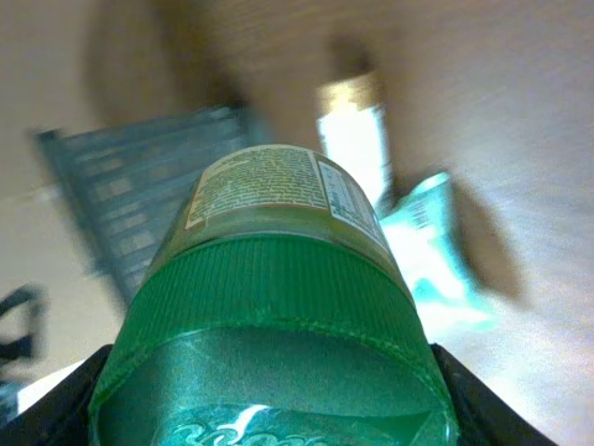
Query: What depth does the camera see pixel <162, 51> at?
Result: 807 mm
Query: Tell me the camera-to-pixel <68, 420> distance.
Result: 58 mm
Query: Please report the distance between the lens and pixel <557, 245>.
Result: 283 mm
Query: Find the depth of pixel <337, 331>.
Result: 62 mm
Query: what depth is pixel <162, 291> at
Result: 72 mm
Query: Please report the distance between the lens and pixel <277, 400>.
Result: 69 mm
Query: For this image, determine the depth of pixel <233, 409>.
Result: 69 mm
